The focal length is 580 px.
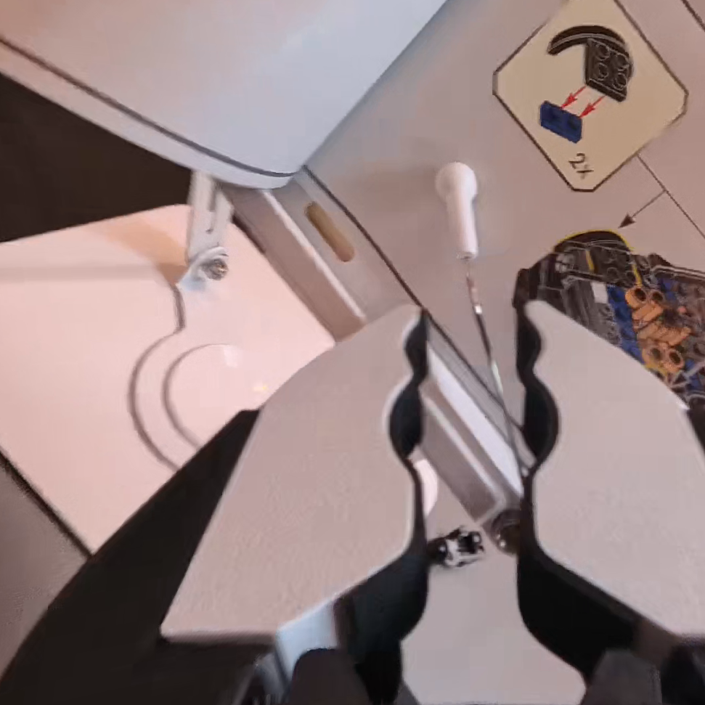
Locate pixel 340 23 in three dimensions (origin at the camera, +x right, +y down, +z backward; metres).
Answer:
(0.000, -0.068, -0.124)

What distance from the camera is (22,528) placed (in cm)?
24.4

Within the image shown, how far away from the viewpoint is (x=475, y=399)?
0.500ft

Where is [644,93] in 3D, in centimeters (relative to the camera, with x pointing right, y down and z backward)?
(6.8, -6.0, -12.2)

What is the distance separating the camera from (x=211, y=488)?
87 mm

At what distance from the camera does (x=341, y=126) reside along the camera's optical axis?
152 millimetres

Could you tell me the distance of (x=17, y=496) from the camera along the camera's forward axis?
249 millimetres

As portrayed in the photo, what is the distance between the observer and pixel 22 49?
0.389 ft

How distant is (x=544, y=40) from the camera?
0.423ft

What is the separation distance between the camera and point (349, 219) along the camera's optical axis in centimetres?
15.7

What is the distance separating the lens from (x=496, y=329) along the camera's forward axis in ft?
0.483
